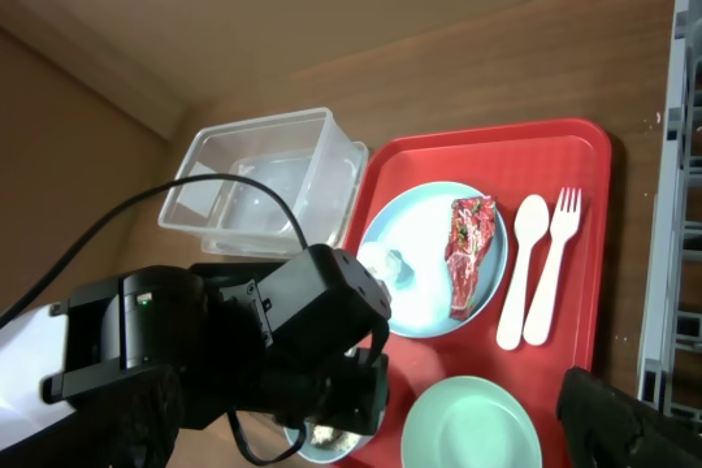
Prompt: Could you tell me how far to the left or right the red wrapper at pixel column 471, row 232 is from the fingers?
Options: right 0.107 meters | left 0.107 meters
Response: right 0.107 meters

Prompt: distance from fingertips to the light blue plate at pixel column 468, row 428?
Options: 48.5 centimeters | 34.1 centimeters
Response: 34.1 centimeters

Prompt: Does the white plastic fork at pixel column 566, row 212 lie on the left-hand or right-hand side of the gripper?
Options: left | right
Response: right

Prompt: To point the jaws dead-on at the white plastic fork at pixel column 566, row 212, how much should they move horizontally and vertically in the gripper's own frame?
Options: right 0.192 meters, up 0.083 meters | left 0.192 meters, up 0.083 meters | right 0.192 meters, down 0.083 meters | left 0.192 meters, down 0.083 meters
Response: right 0.192 meters, down 0.083 meters

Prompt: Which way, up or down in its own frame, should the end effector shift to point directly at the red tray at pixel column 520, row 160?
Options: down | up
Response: down

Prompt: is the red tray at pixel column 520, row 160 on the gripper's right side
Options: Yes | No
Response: Yes

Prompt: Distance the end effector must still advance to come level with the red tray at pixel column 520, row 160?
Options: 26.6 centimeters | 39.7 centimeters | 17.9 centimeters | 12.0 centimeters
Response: 39.7 centimeters

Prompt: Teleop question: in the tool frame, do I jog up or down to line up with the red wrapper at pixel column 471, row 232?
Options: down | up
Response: down

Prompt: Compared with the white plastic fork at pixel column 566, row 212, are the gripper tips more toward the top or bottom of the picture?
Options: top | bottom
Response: bottom

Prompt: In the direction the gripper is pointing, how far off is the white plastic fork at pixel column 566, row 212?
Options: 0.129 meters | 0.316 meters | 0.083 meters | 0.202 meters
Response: 0.316 meters

